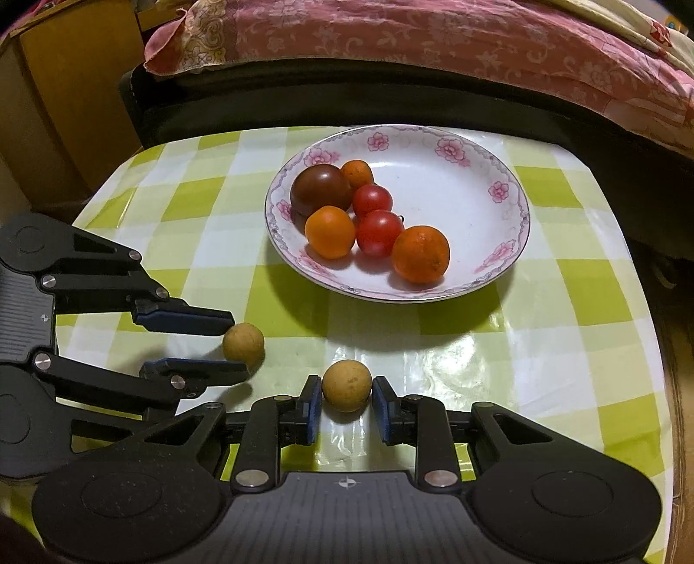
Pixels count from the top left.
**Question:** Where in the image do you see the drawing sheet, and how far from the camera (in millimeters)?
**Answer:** drawing sheet not visible

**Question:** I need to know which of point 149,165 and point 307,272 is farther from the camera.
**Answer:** point 149,165

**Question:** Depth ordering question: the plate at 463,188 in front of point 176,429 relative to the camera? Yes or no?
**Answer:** no

